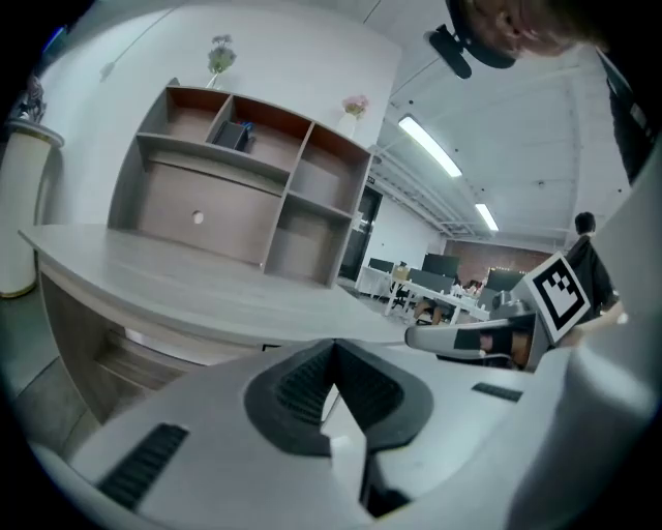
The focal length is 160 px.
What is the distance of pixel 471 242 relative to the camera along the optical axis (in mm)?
3576

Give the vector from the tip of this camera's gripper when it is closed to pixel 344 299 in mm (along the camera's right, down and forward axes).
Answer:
(23, 36, 294)

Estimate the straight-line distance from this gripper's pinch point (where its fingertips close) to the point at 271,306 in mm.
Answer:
156

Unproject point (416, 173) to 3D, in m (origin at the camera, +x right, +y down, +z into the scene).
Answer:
(1.412, -1.576, 2.249)

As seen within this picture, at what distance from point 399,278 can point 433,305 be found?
68.9cm

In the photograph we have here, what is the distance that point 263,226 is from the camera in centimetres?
46.1

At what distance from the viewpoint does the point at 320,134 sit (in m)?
0.40

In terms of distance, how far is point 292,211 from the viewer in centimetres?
48.6

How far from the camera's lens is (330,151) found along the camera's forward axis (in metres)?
0.48

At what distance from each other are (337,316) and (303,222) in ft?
1.15

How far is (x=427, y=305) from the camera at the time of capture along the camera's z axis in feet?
7.28

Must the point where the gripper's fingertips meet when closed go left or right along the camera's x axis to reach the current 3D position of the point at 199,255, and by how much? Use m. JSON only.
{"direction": "left", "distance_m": 0.358}

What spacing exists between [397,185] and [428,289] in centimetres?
234.2

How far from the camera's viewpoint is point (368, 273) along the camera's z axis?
346.8 cm

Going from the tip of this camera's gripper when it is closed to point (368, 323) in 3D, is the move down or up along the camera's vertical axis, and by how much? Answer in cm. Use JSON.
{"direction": "down", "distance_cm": 5.6}

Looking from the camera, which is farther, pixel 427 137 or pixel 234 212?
pixel 427 137

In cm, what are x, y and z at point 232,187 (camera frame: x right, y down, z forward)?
(-31.1, -24.0, 40.2)

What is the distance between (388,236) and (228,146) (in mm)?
3638

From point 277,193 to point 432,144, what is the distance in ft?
5.66

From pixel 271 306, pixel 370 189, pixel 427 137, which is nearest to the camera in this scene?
pixel 271 306

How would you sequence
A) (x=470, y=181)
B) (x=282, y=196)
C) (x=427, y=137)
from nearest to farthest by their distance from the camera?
1. (x=282, y=196)
2. (x=427, y=137)
3. (x=470, y=181)

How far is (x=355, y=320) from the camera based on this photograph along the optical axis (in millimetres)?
279

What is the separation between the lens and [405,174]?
2.33 m

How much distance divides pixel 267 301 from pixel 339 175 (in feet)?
1.62

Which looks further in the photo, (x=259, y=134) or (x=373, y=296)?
(x=373, y=296)

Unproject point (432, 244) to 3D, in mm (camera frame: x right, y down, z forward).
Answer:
(2896, -613, 4079)

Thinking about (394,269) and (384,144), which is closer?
(384,144)
